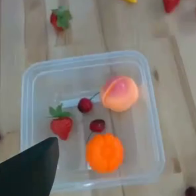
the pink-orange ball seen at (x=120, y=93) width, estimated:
5.3 cm
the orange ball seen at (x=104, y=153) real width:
4.9 cm
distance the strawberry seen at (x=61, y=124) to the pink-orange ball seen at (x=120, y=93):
9.7 cm
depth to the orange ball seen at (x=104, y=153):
27.9 cm
